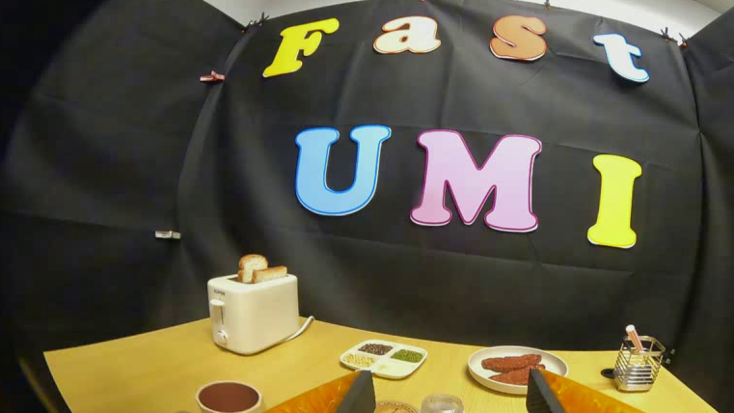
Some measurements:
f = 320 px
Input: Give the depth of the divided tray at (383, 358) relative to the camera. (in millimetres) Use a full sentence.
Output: From the lens, the divided tray at (383, 358) is about 516 millimetres away.
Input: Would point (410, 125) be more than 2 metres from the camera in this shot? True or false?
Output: False.
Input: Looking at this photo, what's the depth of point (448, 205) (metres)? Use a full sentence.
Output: The camera sees point (448, 205) at a depth of 0.828 metres.
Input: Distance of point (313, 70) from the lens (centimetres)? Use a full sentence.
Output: The camera sees point (313, 70) at a depth of 107.6 centimetres.
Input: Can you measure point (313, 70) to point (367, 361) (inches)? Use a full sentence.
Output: Measured in 3D, the distance from point (313, 70) to point (367, 361) is 42.4 inches.
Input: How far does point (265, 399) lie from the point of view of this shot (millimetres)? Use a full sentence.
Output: The z-distance from the camera to point (265, 399) is 394 millimetres.
